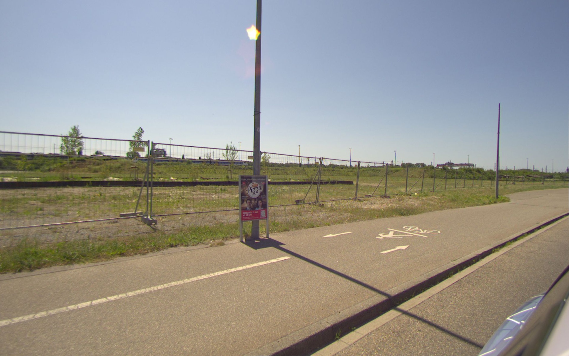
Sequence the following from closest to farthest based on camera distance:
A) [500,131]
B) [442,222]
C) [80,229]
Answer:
[80,229] < [442,222] < [500,131]

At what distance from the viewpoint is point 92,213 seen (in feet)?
32.1

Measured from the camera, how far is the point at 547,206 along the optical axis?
563 inches

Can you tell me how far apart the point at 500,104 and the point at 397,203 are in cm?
848

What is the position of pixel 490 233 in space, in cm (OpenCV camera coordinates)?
(520, 140, 727)

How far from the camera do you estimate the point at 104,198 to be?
628 inches

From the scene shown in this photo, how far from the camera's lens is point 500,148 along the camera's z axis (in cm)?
1670

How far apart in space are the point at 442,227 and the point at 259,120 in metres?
5.60

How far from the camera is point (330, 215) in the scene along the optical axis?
917 centimetres

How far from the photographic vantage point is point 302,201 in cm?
1319

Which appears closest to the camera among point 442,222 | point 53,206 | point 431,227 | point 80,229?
point 80,229

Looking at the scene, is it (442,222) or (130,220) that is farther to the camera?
(442,222)

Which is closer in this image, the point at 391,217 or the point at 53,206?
the point at 391,217

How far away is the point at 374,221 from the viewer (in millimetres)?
8493

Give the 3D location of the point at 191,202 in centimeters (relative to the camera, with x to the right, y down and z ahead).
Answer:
(-432, 131, 1424)

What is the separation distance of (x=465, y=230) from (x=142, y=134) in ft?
108

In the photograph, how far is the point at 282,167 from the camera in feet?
34.6

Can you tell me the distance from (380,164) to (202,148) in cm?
1199

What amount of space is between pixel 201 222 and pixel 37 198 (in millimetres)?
13186

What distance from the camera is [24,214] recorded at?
9.16m

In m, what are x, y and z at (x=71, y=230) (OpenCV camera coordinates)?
(-4.62, 1.18, 6.49)

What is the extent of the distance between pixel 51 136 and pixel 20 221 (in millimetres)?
3325
